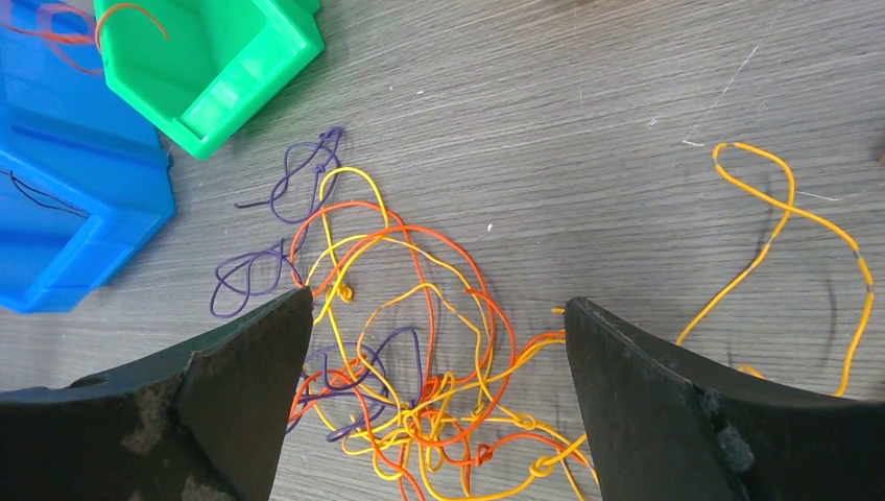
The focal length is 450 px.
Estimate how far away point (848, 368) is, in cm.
15.4
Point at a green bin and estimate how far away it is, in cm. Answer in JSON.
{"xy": [235, 78], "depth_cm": 27.5}
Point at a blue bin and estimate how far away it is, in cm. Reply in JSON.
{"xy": [87, 203], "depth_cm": 29.9}
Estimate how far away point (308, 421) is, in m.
0.273
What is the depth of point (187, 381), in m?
0.079
